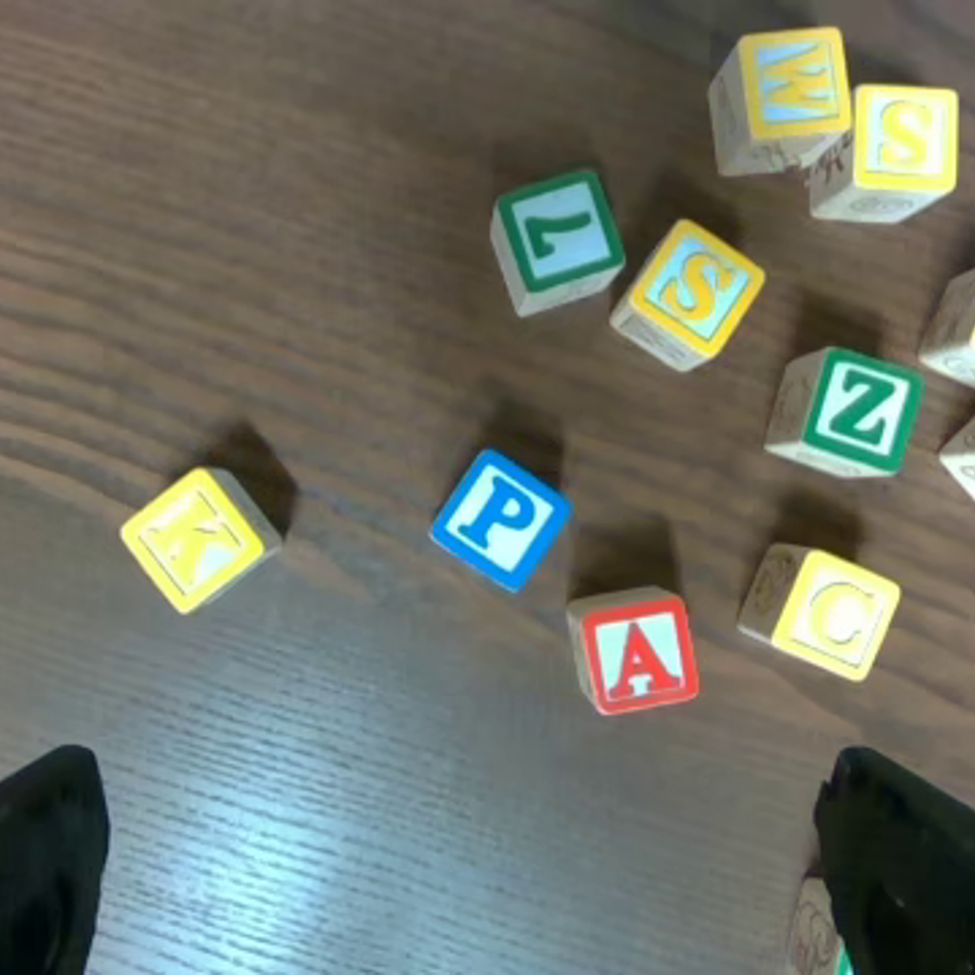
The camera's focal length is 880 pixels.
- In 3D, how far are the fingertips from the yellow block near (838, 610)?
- 187 millimeters
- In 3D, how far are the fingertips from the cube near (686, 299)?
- 188 millimeters
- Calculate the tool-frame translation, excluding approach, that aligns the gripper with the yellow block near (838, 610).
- right: 108 millimeters, down: 68 millimeters
